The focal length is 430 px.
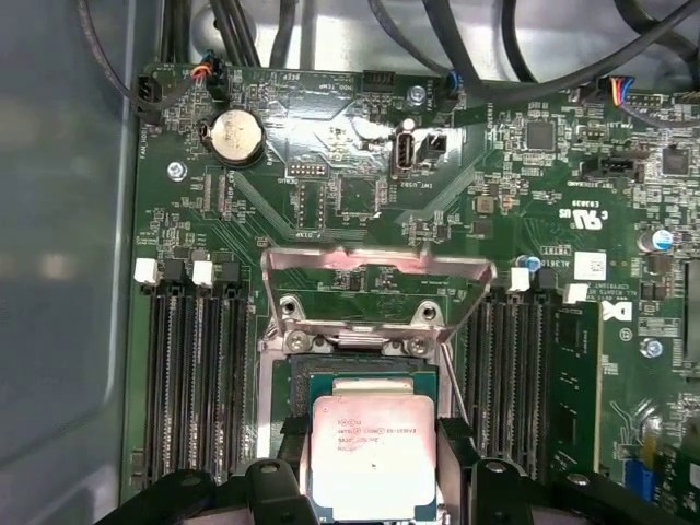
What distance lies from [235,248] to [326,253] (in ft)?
0.119

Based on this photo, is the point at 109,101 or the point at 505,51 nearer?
the point at 109,101

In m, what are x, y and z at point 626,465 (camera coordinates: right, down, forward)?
(0.113, 0.081, 0.175)

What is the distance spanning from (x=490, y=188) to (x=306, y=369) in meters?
0.102

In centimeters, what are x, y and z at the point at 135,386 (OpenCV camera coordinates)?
(-8.4, 4.6, 16.8)

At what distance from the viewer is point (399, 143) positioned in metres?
0.163

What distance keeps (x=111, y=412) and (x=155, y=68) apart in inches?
5.37

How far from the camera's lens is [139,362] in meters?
0.168

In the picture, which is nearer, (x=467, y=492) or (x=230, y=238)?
(x=467, y=492)

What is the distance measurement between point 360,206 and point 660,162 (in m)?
0.127

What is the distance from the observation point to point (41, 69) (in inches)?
4.61

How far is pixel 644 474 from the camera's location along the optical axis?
6.52 inches

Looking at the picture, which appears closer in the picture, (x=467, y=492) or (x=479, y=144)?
(x=467, y=492)

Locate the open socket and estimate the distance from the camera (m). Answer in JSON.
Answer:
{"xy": [301, 385], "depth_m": 0.163}

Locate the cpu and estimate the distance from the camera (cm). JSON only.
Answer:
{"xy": [376, 454], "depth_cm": 14.4}

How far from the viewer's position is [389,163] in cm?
17.5

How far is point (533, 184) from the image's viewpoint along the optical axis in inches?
6.98

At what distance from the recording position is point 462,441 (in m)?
0.126

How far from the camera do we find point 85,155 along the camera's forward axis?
141mm
